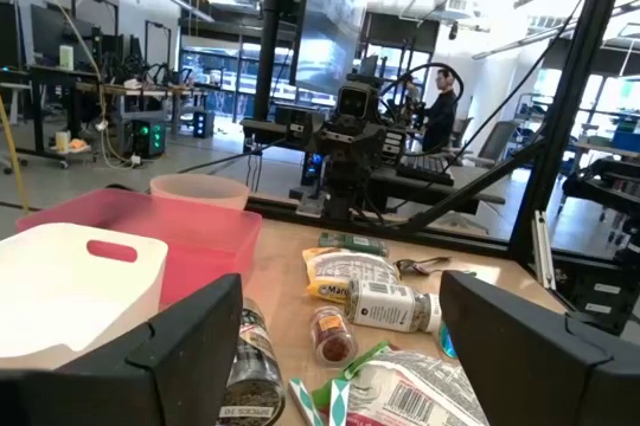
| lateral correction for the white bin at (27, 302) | Left |
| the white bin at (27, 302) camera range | 14.8 inches |
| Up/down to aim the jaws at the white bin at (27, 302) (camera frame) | Down |
